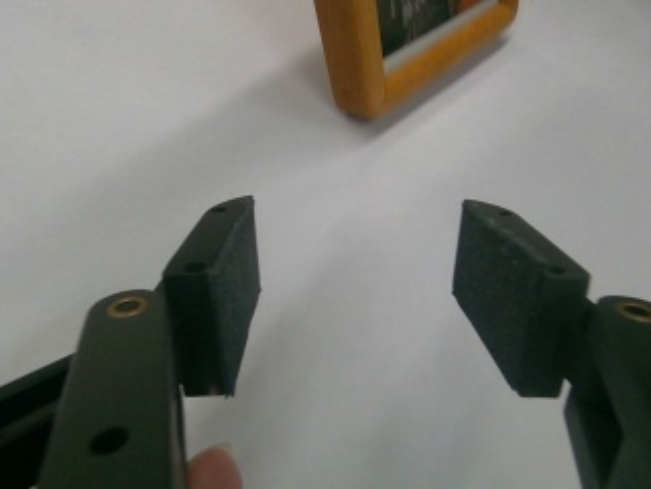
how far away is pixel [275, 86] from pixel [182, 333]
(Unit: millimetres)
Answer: About 146mm.
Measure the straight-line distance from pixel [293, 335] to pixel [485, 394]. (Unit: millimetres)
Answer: About 62mm.
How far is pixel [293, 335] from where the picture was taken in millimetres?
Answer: About 139mm.
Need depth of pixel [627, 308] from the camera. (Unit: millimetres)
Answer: About 73mm.
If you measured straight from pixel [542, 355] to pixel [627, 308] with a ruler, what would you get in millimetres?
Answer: About 16mm.
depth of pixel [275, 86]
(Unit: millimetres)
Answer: About 197mm.
